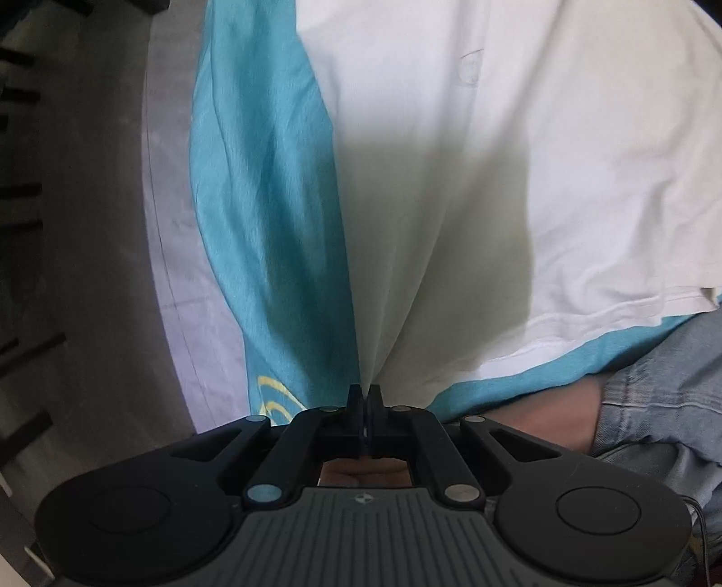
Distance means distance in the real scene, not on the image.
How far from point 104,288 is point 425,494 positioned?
818 mm

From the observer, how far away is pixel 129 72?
46.6 centimetres

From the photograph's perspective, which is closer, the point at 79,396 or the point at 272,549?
the point at 272,549

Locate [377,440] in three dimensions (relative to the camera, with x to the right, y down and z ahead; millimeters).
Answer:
(4, 38, 98)

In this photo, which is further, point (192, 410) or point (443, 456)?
point (192, 410)

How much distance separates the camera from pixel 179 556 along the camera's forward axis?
0.124ft

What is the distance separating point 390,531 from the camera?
0.050m

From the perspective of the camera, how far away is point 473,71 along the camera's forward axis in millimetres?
147

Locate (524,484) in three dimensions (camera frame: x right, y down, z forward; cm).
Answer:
(3.3, 3.5, 5.9)

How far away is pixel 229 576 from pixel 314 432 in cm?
5.5

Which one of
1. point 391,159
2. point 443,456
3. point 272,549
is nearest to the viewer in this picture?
point 272,549

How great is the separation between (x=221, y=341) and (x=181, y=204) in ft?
0.941

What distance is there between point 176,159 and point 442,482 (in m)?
0.700

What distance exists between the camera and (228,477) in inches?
2.59

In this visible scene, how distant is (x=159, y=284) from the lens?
1.992 feet

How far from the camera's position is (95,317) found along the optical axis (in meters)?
0.588

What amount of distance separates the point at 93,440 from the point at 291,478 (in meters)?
0.997

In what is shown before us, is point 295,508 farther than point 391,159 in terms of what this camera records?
No

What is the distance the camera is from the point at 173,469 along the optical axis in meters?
0.061

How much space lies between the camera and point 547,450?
0.074 m

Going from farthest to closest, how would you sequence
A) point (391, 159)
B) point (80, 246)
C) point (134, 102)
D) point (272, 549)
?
point (80, 246) → point (134, 102) → point (391, 159) → point (272, 549)

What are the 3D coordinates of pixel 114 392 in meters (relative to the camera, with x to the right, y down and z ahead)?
(-0.587, 0.179, 0.617)

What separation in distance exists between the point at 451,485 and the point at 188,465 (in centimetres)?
5.7
